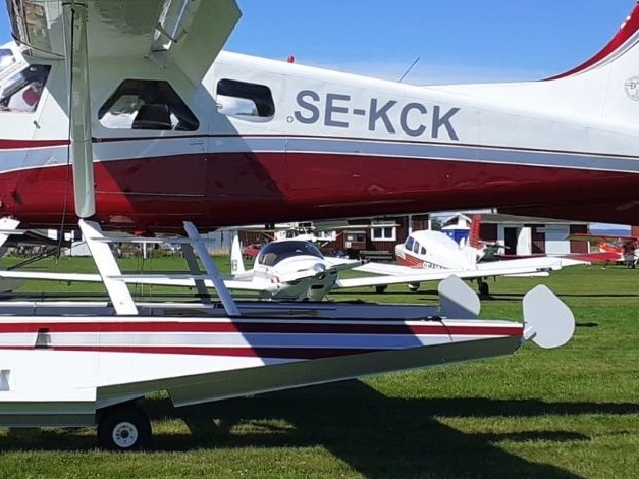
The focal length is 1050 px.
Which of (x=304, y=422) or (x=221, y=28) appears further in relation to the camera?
(x=304, y=422)

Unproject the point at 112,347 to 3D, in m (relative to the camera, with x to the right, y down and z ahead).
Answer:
(-1.46, 0.76, 7.34)

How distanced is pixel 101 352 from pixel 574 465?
3320 mm

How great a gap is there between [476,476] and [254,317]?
208cm

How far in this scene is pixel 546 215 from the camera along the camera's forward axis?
897 cm

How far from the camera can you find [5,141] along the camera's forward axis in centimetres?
798

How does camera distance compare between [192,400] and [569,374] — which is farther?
[569,374]

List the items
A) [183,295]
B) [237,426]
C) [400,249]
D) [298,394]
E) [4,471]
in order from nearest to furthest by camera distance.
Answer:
[4,471], [237,426], [298,394], [183,295], [400,249]

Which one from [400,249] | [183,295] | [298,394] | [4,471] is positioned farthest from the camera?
[400,249]

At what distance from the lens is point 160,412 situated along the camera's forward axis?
929 cm

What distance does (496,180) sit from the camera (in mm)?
8599

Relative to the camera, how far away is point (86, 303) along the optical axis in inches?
350

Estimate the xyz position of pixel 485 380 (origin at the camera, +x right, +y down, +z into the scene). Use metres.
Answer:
(1.78, 1.53, 11.91)

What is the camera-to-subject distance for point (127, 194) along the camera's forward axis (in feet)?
26.5

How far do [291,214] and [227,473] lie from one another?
2356 mm

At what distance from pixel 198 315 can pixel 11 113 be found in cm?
217

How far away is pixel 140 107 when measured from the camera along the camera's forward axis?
8.09 m

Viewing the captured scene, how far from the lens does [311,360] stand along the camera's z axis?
7700 millimetres

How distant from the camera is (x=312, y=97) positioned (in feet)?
27.5

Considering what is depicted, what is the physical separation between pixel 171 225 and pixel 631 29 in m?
4.26

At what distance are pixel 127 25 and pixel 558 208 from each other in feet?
12.8

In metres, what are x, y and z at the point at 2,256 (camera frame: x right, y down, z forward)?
(-2.61, 0.15, 8.41)

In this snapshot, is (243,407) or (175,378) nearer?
(175,378)
